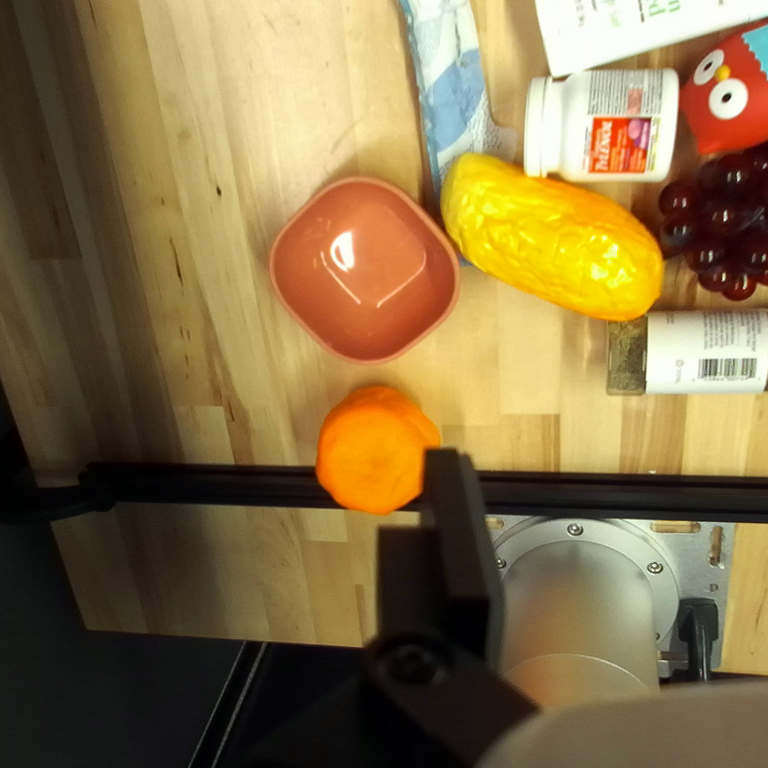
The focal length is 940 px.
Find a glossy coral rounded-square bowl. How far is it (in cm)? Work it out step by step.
Pixel: (361, 253)
Edges: (301, 207), (427, 332)
Size in the image = √((427 − 301)² + (332 − 207)²) = 177 px
Actual size ≈ 9.5 cm
Depth = focal length × actual size / size in the image = 940 × 9.5 / 177 = 50.5 cm
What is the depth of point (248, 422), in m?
0.607
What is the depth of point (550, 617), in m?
0.510
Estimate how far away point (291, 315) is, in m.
0.524
